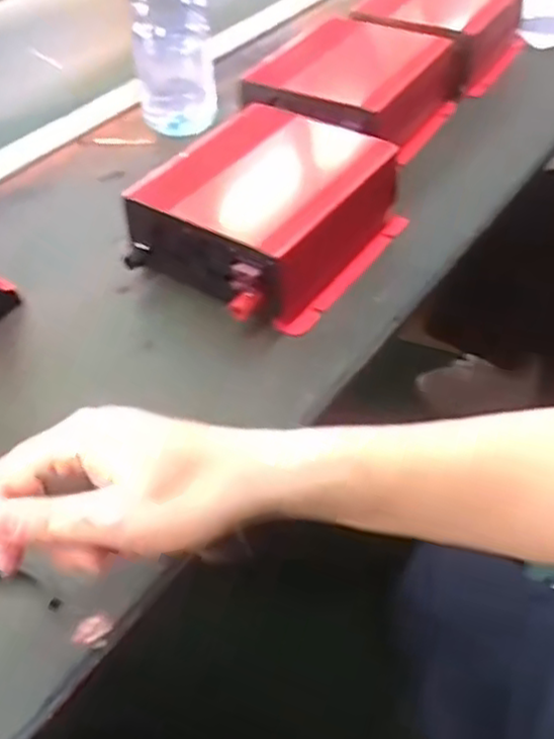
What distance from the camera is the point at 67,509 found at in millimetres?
300

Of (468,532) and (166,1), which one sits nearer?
(468,532)

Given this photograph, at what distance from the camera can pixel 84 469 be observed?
1.020 ft

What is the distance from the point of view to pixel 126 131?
0.699 meters

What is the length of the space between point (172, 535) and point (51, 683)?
119 millimetres

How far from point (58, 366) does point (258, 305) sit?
14.9 cm

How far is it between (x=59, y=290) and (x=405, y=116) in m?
0.409

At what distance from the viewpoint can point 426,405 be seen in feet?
4.637

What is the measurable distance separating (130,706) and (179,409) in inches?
26.31

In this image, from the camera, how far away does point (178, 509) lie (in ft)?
1.003

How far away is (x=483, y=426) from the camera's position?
1.206ft

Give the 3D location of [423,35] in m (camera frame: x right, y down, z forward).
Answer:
(0.146, -0.333, 0.712)

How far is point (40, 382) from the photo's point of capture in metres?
0.510

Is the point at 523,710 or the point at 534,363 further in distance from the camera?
the point at 534,363

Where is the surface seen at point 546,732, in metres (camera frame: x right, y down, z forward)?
(0.174, 0.233, 0.494)

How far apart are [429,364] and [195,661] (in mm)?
674

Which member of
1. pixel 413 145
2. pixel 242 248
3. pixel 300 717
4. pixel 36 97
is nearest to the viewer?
pixel 242 248

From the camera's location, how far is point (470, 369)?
136.9cm

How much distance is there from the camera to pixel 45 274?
552mm

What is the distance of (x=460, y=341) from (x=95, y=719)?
0.836 meters

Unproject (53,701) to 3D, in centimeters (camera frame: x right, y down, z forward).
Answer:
(-10.6, 15.6, 35.7)

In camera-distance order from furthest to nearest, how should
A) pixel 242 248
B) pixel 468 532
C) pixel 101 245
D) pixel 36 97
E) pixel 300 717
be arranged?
pixel 300 717
pixel 36 97
pixel 101 245
pixel 242 248
pixel 468 532

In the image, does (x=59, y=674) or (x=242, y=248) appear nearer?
(x=59, y=674)
